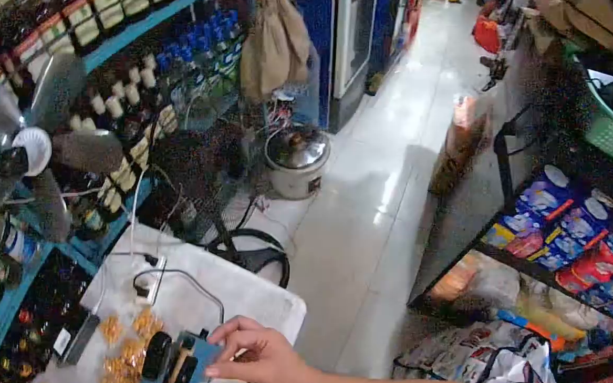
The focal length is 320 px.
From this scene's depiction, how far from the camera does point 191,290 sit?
60.8 centimetres

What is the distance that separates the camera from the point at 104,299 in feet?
1.874

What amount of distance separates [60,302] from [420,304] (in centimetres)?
128.1

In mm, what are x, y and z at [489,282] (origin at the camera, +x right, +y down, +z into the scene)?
(629, 293, 948)

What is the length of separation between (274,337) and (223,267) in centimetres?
39.2

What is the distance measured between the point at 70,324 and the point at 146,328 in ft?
1.161

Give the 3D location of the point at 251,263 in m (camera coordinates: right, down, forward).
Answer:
(-0.233, 0.303, 1.338)

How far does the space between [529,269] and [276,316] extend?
772 millimetres

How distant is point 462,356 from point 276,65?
121.1cm

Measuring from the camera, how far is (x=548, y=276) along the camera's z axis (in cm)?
75.9

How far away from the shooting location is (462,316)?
3.237 ft

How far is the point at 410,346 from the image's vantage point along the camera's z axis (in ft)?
3.572

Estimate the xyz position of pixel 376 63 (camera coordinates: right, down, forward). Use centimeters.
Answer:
(43.6, -81.2, 188.5)

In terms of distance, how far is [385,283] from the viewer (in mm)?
1382

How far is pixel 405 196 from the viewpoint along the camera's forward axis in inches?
64.68

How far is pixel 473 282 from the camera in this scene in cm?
97.3

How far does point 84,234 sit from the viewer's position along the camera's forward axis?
765mm

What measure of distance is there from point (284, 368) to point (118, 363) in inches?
16.79
